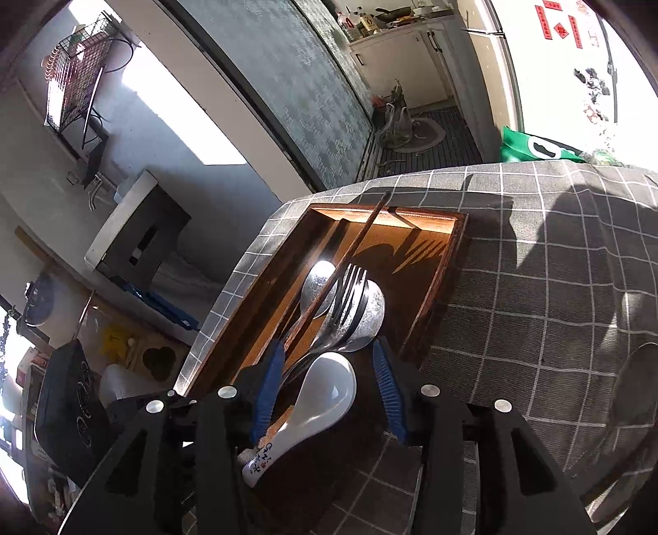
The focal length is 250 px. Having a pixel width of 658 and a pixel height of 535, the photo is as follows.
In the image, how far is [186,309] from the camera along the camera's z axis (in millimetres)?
989

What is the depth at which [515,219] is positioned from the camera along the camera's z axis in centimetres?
16.3

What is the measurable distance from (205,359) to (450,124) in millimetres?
1747

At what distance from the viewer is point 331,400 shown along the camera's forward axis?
5.59 inches

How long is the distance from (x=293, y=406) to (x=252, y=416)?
0.350 feet

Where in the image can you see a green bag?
[535, 148]

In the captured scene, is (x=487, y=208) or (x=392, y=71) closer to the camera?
(x=487, y=208)

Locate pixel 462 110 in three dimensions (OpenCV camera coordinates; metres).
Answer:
(0.773, -0.963, 1.066)

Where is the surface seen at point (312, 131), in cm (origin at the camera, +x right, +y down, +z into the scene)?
(-6.0, -55.9, 85.2)

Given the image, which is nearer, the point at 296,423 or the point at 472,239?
the point at 296,423

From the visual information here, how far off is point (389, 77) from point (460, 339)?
1919 mm

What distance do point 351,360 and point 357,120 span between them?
142.7 centimetres

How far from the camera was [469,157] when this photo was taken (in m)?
1.036

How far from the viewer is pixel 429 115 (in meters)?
1.446

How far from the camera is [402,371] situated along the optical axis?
0.299 ft

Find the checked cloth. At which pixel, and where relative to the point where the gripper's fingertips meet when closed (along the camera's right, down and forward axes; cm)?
(535, 288), offset (14.3, -2.9, 0.3)

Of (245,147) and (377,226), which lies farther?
(245,147)

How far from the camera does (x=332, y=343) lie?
0.177m

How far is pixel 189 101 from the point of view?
393 mm
